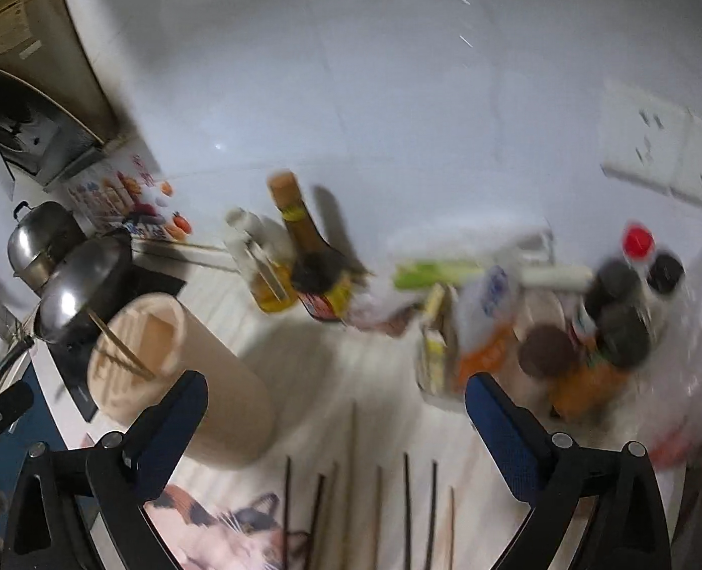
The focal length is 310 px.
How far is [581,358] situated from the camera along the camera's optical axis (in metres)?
0.232

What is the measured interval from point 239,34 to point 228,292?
1.521 ft

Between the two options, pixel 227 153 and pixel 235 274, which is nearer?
pixel 227 153

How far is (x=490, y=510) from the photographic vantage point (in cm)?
25.1

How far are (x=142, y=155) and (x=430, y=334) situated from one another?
1.923 ft

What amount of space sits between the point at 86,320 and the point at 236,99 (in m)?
0.494

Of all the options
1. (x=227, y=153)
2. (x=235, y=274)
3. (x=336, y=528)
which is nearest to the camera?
(x=336, y=528)

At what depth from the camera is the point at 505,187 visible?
274mm

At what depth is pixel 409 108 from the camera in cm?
25.5

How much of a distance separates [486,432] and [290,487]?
1.063 feet

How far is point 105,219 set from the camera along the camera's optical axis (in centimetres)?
80.8

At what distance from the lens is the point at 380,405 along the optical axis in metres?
0.373

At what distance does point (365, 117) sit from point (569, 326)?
0.322 meters

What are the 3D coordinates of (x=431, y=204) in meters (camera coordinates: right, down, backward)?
(0.091, -0.090, -0.332)

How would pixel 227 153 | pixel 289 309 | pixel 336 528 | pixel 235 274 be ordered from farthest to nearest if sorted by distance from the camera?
pixel 235 274
pixel 289 309
pixel 227 153
pixel 336 528

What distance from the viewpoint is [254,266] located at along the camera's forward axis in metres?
0.442

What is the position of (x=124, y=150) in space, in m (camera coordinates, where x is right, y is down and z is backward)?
(-0.460, -0.279, -0.465)

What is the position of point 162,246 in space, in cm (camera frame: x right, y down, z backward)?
(-49.6, -10.4, -70.8)

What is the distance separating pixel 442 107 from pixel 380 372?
0.327 meters

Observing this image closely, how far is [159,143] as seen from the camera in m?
0.418

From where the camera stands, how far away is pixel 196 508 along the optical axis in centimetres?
30.1

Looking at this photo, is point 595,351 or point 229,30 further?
point 229,30

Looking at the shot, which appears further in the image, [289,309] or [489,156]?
[289,309]
